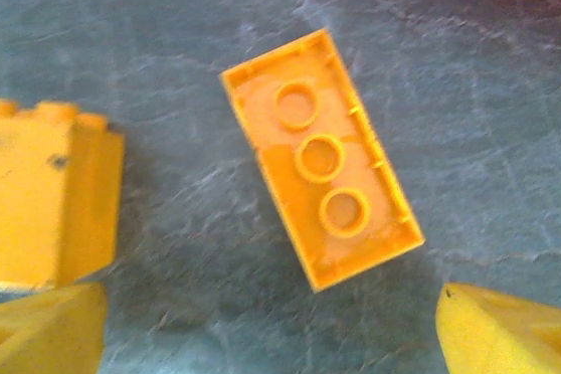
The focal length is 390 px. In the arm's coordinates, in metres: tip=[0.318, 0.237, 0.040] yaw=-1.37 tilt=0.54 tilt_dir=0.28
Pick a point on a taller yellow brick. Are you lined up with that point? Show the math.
Taller yellow brick: pixel (31, 193)
Where the gripper would land: (276, 280)
Offset right in the image ≈ -0.053 m
Offset up in the image ≈ 0.026 m
Image right, in the arm's axes = (cos(yaw), sin(yaw)) = (cos(-1.37), sin(-1.37)) = (0.199, -0.980)
Image up, in the arm's axes = (-sin(yaw), cos(yaw)) = (0.980, 0.199)
Move = offset right × image right + offset up × image up = -0.053 × (0.199, -0.980) + 0.026 × (0.980, 0.199) = (0.015, 0.057) m
Target = tip + move = (0.318, 0.237) + (0.015, 0.057) = (0.333, 0.294) m
Length of the move = √(0.015² + 0.057²) = 0.059 m
Lined up (within 0.02 m)? 0.059 ≥ 0.02, so no
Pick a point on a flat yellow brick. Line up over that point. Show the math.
Flat yellow brick: pixel (320, 158)
Where the gripper would land: (276, 280)
Offset right in the image ≈ 0.013 m
Offset up in the image ≈ 0.035 m
Image right, in the arm's axes = (cos(yaw), sin(yaw)) = (cos(-1.37), sin(-1.37)) = (0.199, -0.980)
Image up, in the arm's axes = (-sin(yaw), cos(yaw)) = (0.980, 0.199)
Move = offset right × image right + offset up × image up = 0.013 × (0.199, -0.980) + 0.035 × (0.980, 0.199) = (0.037, -0.006) m
Target = tip + move = (0.318, 0.237) + (0.037, -0.006) = (0.355, 0.231) m
Length of the move = √(0.037² + (-0.006)²) = 0.037 m
Lined up already (within 0.02 m)? 0.037 ≥ 0.02, so no
